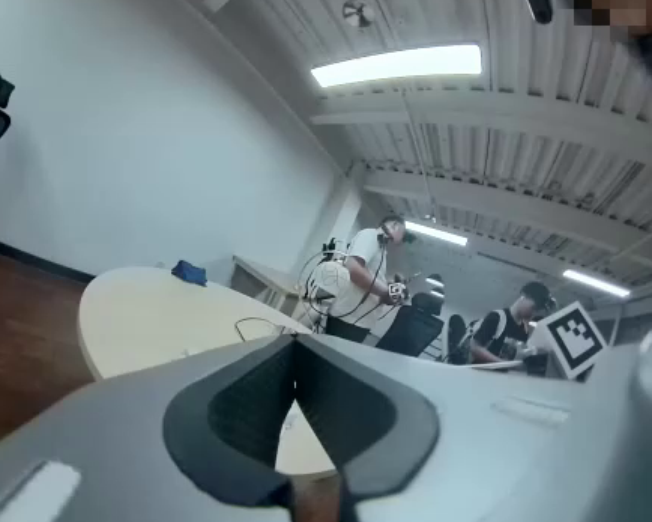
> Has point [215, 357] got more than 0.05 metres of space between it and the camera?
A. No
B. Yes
B
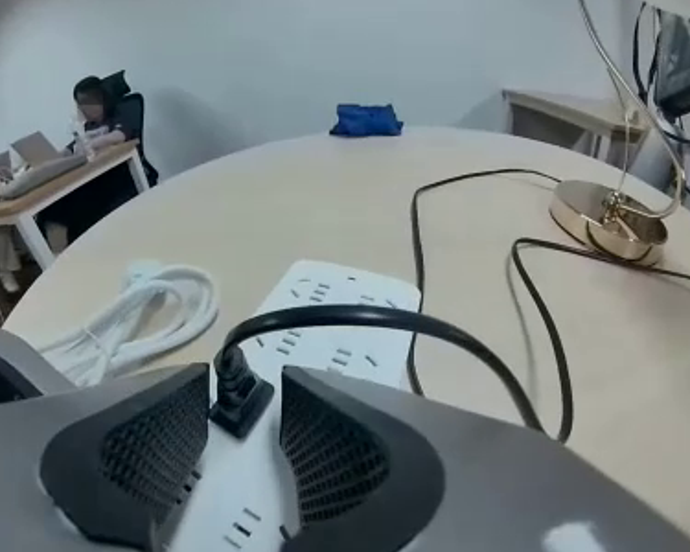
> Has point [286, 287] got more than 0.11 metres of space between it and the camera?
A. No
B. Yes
B
